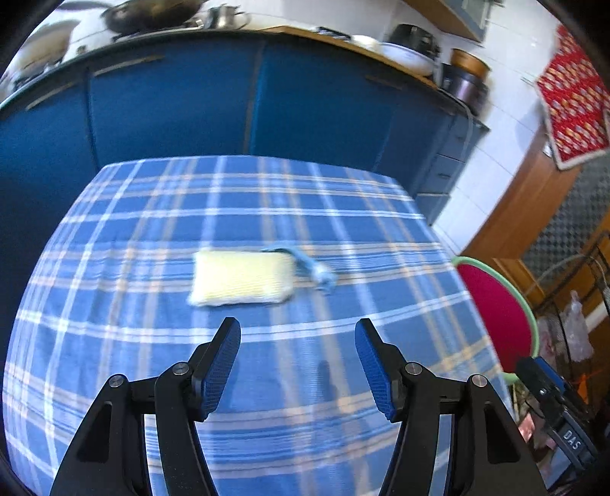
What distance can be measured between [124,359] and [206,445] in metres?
0.092

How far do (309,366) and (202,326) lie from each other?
0.297 feet

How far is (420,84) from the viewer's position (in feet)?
1.771

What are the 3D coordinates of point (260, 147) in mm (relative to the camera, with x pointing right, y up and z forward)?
(-102, 292, 553)

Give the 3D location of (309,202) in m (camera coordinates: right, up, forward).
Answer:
(0.013, 0.077, 0.308)

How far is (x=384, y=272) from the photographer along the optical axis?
24.8 centimetres

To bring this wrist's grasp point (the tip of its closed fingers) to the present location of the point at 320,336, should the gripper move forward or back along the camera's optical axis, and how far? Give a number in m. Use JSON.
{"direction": "forward", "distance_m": 0.057}

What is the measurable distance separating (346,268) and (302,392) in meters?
0.135

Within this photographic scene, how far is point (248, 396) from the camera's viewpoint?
0.145 metres

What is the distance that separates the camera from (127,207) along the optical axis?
9.62 inches

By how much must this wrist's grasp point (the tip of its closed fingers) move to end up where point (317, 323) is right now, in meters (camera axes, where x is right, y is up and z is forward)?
(0.015, -0.019, 0.065)

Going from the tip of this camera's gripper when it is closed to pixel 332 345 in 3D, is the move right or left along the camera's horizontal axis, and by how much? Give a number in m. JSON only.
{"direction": "right", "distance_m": 0.027}

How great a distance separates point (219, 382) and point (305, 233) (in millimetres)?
206

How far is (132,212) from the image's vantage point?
0.240 m

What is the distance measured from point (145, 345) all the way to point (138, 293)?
5.1 cm

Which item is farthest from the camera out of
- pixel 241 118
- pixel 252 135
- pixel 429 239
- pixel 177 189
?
pixel 252 135

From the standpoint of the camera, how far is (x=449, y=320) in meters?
0.218

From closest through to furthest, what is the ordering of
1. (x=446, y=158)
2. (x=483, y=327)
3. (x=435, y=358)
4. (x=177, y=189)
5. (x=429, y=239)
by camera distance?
(x=435, y=358)
(x=483, y=327)
(x=177, y=189)
(x=429, y=239)
(x=446, y=158)

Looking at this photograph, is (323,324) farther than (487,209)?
No

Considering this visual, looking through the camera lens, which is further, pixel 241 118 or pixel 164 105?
pixel 241 118

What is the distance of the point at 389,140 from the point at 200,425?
884 millimetres

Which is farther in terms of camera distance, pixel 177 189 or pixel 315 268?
pixel 177 189

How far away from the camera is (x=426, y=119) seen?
2.244 ft

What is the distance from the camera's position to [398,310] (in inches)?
8.59

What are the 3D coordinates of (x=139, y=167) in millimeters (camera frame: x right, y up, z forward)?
(-271, 157, 307)

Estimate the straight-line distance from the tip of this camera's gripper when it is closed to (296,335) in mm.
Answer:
60

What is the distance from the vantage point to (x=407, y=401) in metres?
0.062
